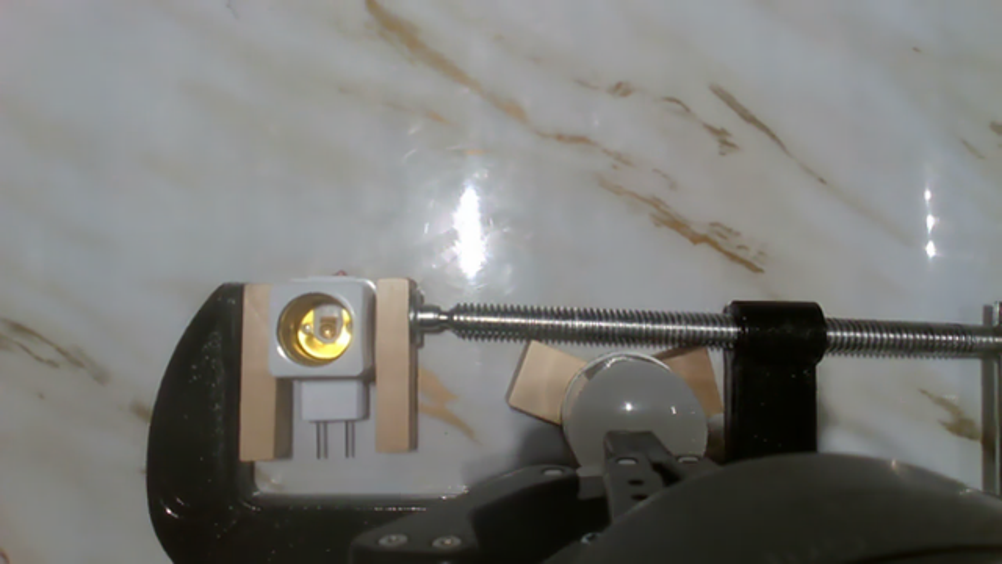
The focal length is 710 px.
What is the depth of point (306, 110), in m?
0.336
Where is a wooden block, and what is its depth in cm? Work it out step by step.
Location: (539, 381)
Opposite edges: (532, 416), (557, 350)
Span in the image = √((557 - 532)² + (416 - 350)²) = 71 px
Physical span ≈ 3.0 cm
Distance = focal length × physical span / span in the image = 710 × 3.0 / 71 = 30.0 cm
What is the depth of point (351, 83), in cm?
33.8
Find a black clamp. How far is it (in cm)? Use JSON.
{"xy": [185, 411], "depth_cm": 31.3}
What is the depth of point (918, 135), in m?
0.345
